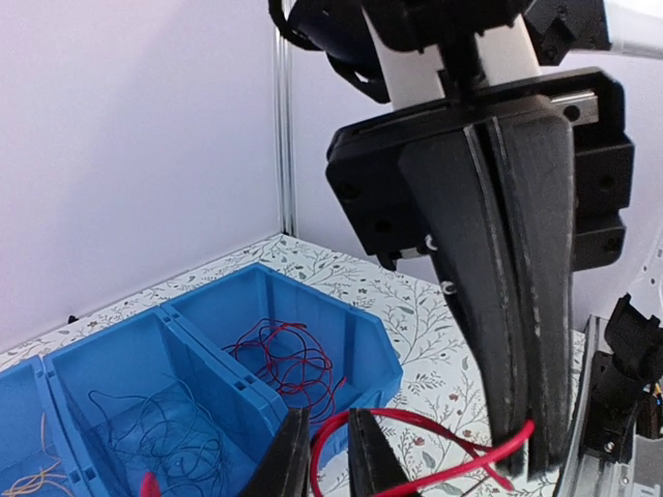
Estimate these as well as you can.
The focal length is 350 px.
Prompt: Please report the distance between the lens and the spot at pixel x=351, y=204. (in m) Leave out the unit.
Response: 0.111

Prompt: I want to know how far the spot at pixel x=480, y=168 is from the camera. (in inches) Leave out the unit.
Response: 2.9

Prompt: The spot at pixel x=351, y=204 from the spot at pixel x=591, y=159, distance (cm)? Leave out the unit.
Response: 7.8

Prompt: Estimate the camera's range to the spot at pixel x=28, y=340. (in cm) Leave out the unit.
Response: 46.0

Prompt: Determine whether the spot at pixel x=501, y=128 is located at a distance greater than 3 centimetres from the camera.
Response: yes

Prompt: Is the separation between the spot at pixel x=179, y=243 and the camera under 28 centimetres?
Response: no

